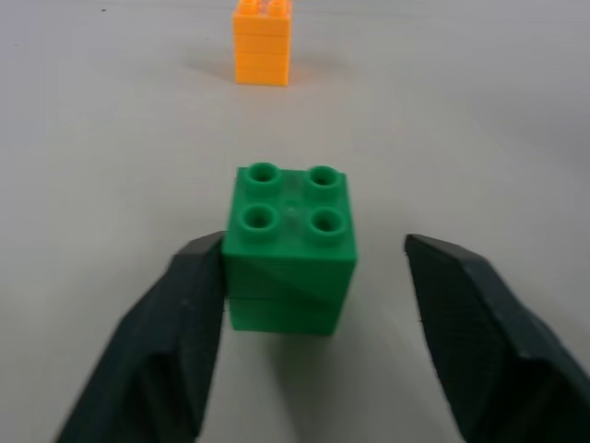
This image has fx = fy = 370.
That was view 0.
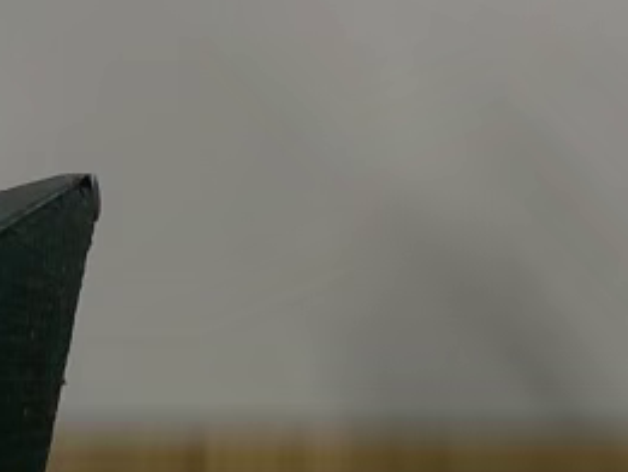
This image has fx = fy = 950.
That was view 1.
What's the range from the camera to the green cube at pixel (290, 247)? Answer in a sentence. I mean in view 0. The distance between the camera and the green cube at pixel (290, 247) comes out to 82 millimetres.
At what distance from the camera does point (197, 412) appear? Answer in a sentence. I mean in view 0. From the look of it, point (197, 412) is 69 millimetres from the camera.
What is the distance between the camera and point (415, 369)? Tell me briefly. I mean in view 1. The image puts point (415, 369) at a depth of 140 millimetres.
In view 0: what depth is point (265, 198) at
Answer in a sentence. From the look of it, point (265, 198) is 95 millimetres from the camera.
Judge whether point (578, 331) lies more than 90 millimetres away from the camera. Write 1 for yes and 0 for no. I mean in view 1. 1
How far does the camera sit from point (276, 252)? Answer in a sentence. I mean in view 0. From the look of it, point (276, 252) is 81 millimetres from the camera.
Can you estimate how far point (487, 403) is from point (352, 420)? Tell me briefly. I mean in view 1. Point (352, 420) and point (487, 403) are 19 millimetres apart.
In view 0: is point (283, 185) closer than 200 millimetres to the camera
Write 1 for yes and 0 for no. 1
